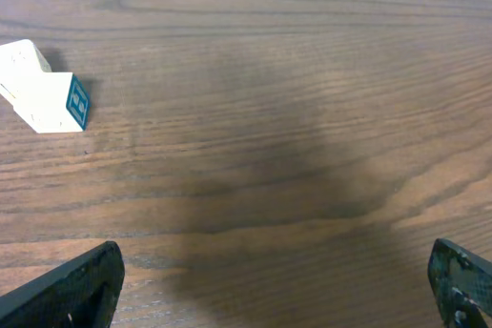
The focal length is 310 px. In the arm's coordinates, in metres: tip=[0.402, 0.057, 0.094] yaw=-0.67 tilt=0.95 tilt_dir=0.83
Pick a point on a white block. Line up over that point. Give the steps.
White block: pixel (47, 95)
Going straight down, the gripper lands at: (253, 299)
Offset right in the picture ~ -0.138 m
Offset up in the picture ~ 0.113 m
Picture right, in the arm's axes = (cos(yaw), sin(yaw)) = (cos(-0.67), sin(-0.67)) = (0.784, -0.621)
Picture up, in the arm's axes = (-sin(yaw), cos(yaw)) = (0.621, 0.784)
Move = offset right * picture right + offset up * picture up = -0.138 * (0.784, -0.621) + 0.113 * (0.621, 0.784) = (-0.038, 0.174) m
Target = tip + move = (0.402, 0.057) + (-0.038, 0.174) = (0.364, 0.231) m
Distance to move = sqrt((-0.038)**2 + 0.174**2) = 0.178 m
Lined up already (within 0.02 m)? 0.178 >= 0.02, so no
